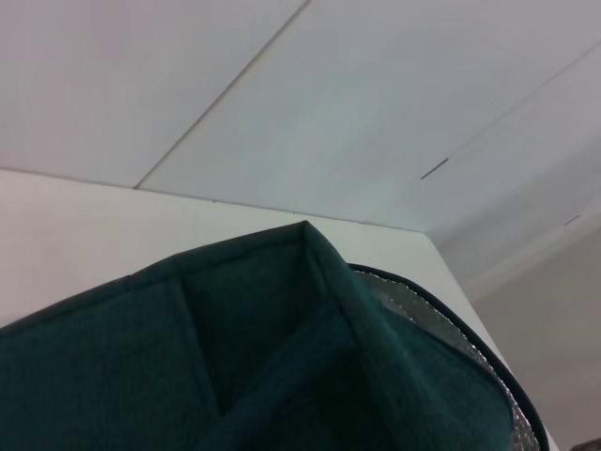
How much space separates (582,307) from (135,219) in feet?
4.191

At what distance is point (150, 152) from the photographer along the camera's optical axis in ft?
1.472

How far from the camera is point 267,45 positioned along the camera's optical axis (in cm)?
39.7

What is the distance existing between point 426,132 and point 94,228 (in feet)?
1.180

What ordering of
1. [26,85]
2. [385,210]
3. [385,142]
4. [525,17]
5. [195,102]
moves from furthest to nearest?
[385,210], [385,142], [525,17], [195,102], [26,85]

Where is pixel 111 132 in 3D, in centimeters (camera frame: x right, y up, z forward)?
(-13.0, 6.8, 40.9)

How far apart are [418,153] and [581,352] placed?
3.364 ft

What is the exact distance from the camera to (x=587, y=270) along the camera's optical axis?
1403 millimetres

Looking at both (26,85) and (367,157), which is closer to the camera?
(26,85)

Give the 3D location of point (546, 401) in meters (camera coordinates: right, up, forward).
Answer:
(0.636, -0.440, 1.463)

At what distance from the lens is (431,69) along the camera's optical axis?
505 mm

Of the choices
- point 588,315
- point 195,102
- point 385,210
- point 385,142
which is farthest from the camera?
point 588,315

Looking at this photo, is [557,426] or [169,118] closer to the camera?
[169,118]

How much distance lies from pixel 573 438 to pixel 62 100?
58.28 inches

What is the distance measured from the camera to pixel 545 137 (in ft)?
2.519

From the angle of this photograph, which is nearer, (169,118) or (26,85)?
(26,85)

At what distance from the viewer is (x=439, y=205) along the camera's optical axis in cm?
83.9

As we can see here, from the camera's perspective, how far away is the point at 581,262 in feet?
4.624

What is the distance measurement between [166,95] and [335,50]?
0.427 feet

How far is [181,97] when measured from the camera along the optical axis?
1.339 ft

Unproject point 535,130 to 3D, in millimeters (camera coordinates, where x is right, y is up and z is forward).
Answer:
(305, 124, 730)

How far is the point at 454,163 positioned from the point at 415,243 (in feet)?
0.664

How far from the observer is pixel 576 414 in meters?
1.425
